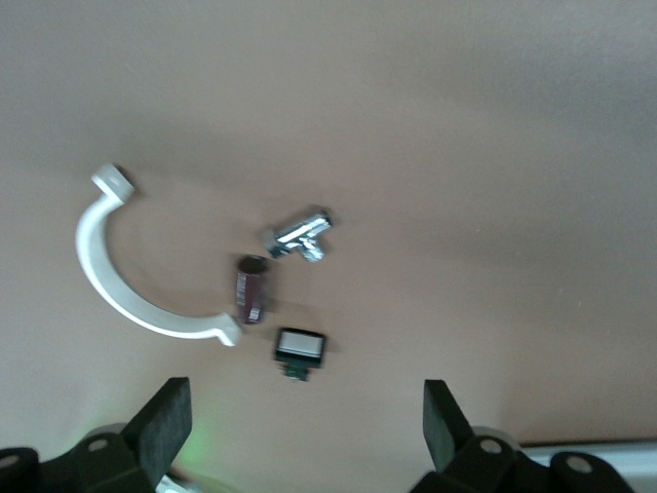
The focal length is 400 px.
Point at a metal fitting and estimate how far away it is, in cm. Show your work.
Location: (298, 236)
Endpoints: (294, 224), (309, 261)
Size in the image = sqrt((309 - 294)**2 + (261 - 224)**2) = 40 px
Real size ~ 3.5 cm
Distance from the camera = focal length * real size / size in the image = 400 * 3.5 / 40 = 35.0 cm
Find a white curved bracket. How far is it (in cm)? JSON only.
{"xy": [99, 269], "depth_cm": 37.3}
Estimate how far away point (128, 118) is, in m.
0.308
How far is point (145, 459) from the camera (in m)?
0.117
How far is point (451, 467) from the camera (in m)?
0.095
